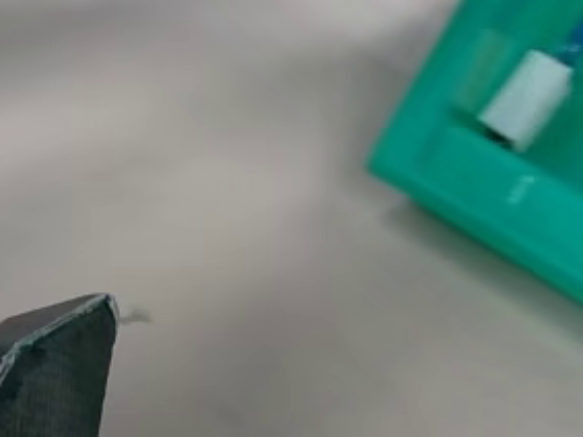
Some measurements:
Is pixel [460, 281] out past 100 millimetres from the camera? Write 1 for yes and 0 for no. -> 1
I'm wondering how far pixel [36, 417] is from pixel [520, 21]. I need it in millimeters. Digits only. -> 244
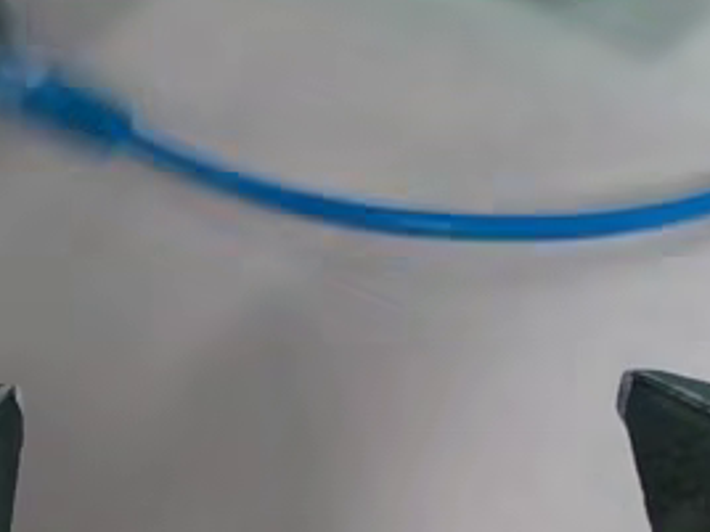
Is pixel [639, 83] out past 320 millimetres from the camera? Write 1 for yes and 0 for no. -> 0
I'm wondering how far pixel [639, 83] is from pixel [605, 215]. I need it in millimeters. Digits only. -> 42
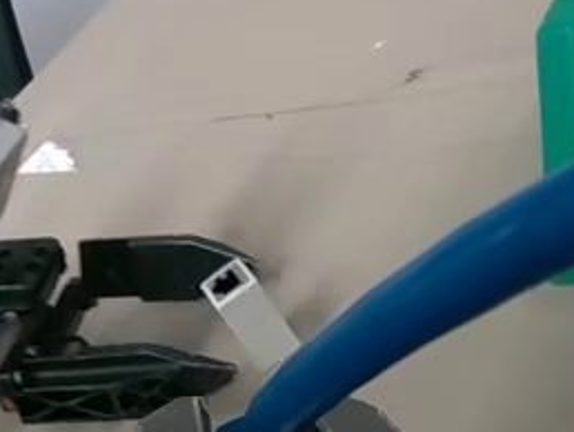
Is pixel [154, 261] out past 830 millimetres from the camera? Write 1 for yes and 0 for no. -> 0
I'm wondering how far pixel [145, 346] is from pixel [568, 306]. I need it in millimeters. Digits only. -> 137
